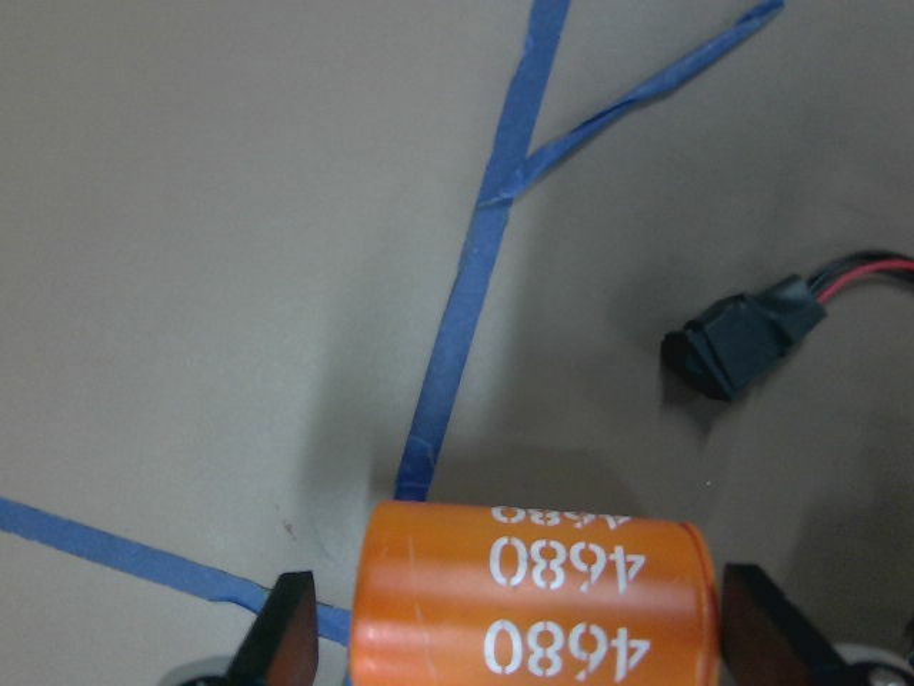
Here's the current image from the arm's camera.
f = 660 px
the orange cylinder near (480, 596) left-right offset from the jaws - 8 mm to the left.
